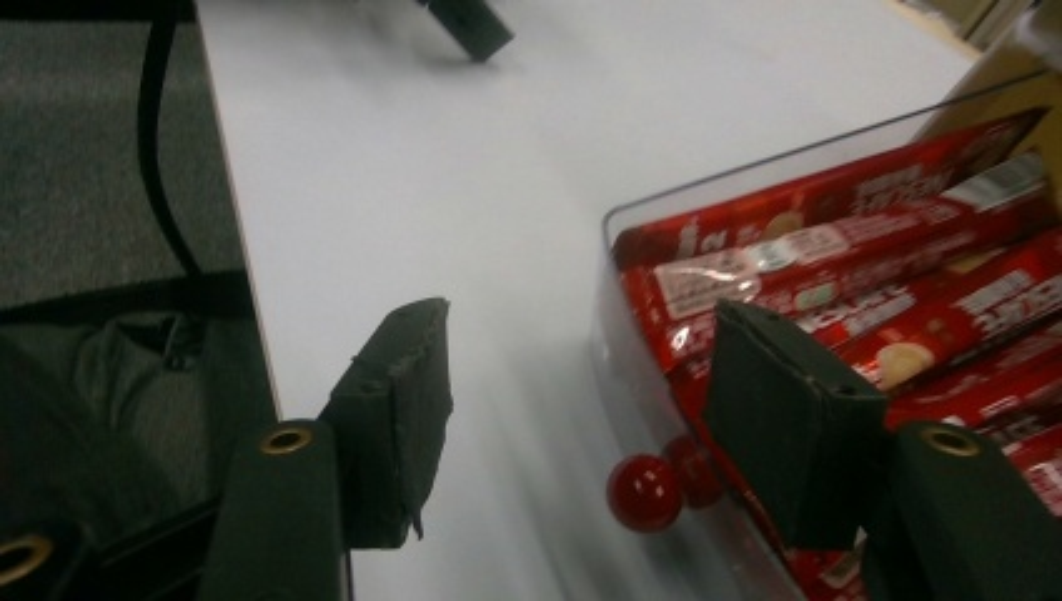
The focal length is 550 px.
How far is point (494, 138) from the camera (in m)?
0.248
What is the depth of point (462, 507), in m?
0.148
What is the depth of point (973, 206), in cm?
15.4
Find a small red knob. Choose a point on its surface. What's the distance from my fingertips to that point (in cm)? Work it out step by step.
Where the fingertips would meet: at (573, 332), depth ≈ 11.2 cm
Small red knob: at (642, 482), depth ≈ 12.1 cm
Forward = object depth - fingertip depth = 12.1 - 11.2 = 0.9 cm
Right of the fingertips ≈ 1.6 cm
Down from the fingertips ≈ 3.4 cm
Distance = sqrt(forward^2 + right^2 + down^2) = sqrt(0.9^2 + 1.6^2 + 3.4^2) = 3.9 cm
